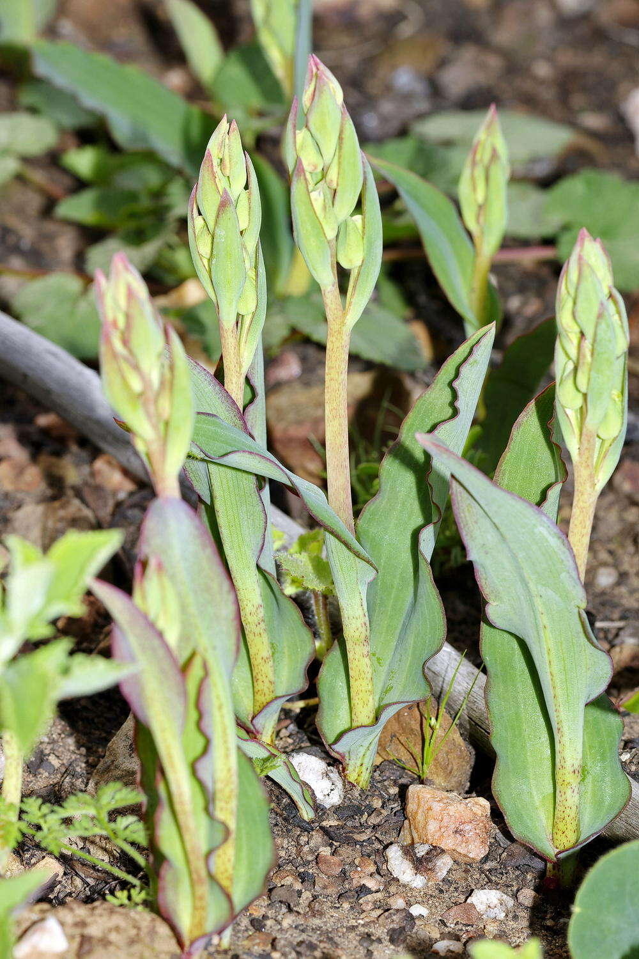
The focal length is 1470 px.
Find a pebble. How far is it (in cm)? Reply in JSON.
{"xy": [447, 822], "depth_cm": 33.6}
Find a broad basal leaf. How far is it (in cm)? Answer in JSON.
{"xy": [519, 670], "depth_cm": 31.8}
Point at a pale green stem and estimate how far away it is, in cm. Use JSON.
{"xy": [345, 500], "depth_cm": 32.5}
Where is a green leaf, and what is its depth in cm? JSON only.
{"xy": [405, 557], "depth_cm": 33.2}
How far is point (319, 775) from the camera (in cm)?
35.1
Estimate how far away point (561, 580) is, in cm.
29.3
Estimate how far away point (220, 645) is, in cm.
27.7
